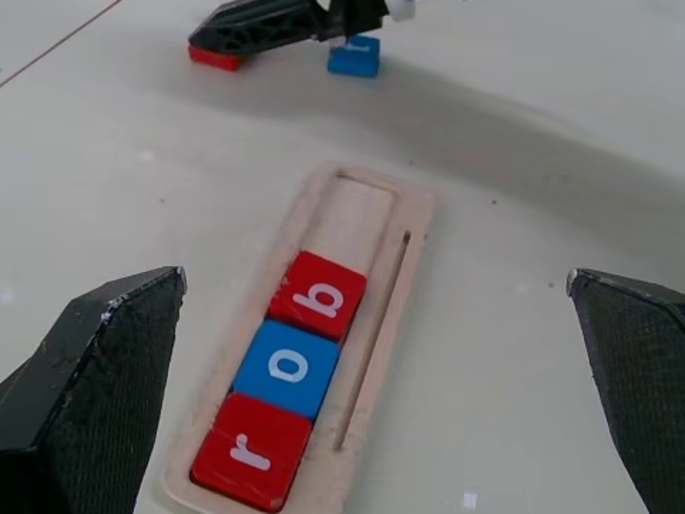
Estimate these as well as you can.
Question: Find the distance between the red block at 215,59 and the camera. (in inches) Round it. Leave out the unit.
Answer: 12

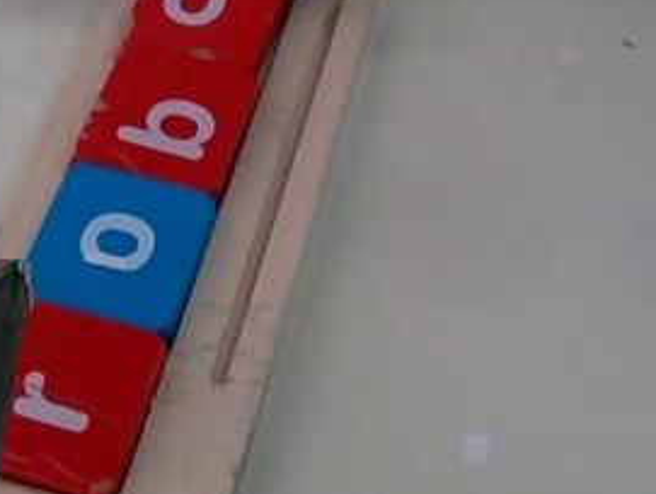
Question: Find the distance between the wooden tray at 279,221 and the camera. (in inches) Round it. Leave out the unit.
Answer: 7

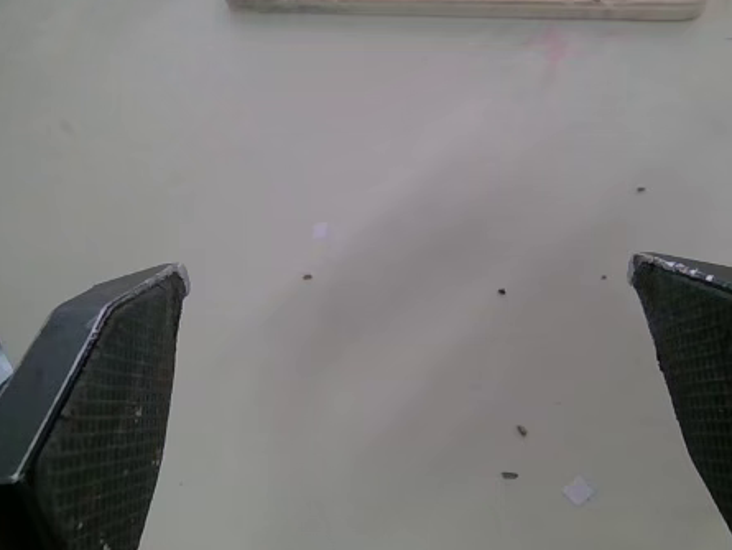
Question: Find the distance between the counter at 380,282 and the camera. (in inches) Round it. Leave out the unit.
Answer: 7

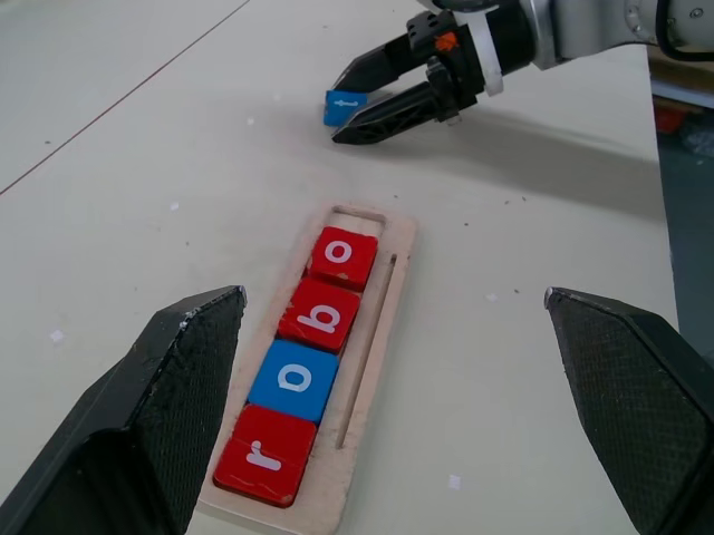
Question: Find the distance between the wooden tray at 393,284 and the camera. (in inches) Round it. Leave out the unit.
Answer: 9

